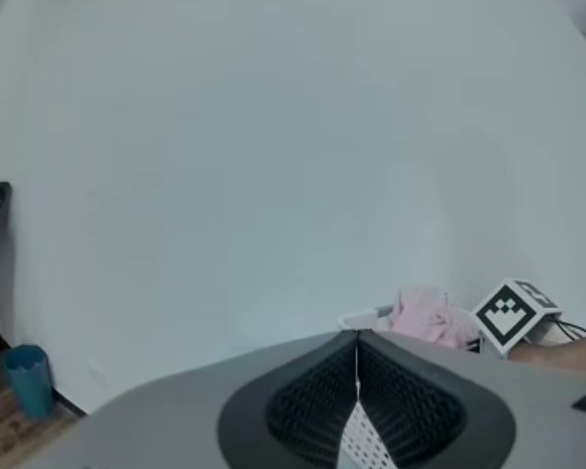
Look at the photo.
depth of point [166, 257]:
65.3 centimeters
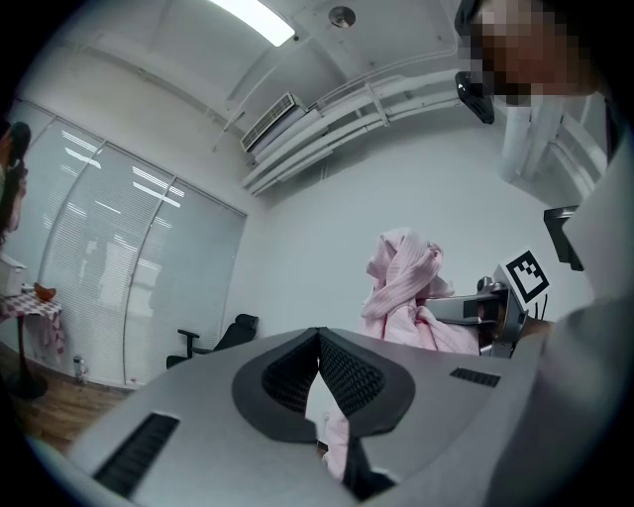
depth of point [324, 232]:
141.0 centimeters
